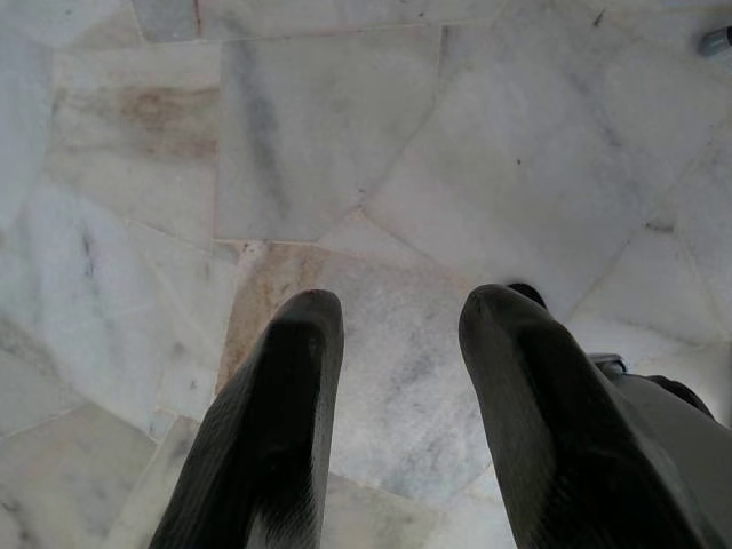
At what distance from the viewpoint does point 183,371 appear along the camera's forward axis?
0.772m

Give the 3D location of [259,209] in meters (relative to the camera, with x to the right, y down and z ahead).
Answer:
(-0.171, -0.103, 0.731)

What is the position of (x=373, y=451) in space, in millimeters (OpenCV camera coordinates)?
(8, 263, 696)

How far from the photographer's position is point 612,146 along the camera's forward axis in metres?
0.624

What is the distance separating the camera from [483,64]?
0.653 meters

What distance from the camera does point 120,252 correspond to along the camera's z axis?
2.620ft

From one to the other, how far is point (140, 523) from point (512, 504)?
0.931m

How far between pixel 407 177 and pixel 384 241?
99 millimetres

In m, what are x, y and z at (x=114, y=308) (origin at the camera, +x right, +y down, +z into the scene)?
(-0.438, 0.057, 0.805)

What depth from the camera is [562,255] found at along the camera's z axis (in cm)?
63.6

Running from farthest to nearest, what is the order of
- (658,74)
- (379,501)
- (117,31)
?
(117,31) → (379,501) → (658,74)

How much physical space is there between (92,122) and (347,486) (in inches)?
29.55

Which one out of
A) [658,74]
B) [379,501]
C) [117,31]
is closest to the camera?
[658,74]

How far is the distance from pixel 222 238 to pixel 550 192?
0.500 meters

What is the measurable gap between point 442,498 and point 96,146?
0.811m

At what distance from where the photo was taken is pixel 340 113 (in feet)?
2.289

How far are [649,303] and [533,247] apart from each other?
0.166m

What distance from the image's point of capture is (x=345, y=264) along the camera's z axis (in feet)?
2.295

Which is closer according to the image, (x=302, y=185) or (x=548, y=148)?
(x=548, y=148)

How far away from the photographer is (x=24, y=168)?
0.854 metres

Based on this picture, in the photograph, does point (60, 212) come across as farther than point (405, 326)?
Yes

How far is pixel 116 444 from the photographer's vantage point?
0.814m

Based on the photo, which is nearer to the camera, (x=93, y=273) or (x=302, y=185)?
(x=302, y=185)
